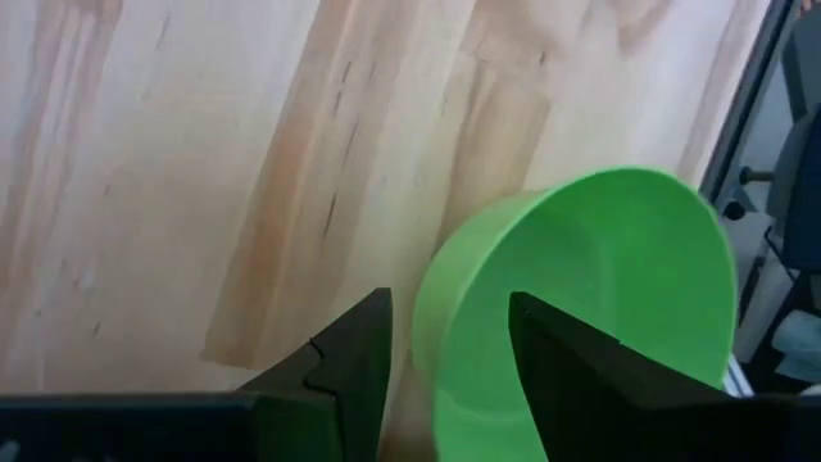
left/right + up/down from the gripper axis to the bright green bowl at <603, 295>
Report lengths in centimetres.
Go 7.0 cm to the right and 2.9 cm down.
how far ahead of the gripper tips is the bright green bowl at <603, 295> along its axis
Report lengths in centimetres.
6.1 cm in the pointing direction.
